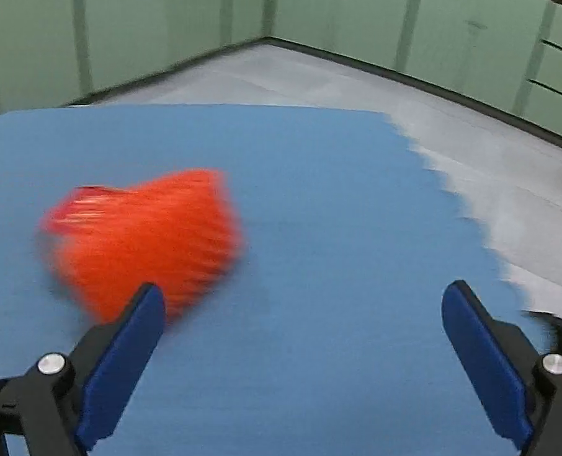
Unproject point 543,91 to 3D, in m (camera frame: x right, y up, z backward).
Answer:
(1.390, 0.696, -1.581)

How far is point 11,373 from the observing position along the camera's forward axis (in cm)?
18.2

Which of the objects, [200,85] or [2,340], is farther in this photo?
[200,85]

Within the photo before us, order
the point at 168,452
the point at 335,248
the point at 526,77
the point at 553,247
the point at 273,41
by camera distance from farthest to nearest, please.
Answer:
the point at 273,41 > the point at 526,77 > the point at 553,247 > the point at 335,248 > the point at 168,452

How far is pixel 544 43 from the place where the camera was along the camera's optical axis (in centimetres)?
143.5

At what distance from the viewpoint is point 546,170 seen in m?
1.47

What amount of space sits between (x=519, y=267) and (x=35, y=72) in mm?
1873

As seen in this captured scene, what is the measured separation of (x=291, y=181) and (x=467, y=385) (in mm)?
229

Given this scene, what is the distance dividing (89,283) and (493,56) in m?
2.12

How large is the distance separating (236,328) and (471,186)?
132.6 centimetres

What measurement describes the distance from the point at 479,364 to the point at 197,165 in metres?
0.32

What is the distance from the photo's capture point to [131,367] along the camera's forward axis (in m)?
0.09

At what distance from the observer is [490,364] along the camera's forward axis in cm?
7.9

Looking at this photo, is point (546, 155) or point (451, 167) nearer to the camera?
point (451, 167)

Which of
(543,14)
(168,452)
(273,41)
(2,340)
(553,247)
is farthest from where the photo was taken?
(273,41)

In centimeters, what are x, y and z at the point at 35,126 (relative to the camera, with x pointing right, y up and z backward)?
(-31.0, 11.7, -39.4)

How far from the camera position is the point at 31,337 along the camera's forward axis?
0.20 m

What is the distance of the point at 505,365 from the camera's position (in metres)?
0.07

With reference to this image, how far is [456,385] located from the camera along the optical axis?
203 mm

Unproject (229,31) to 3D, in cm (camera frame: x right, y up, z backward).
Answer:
(-32.0, 115.7, -203.9)

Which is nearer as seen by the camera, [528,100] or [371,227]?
[371,227]

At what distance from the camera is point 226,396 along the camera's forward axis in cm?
19.7

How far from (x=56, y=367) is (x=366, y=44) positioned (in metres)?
2.32
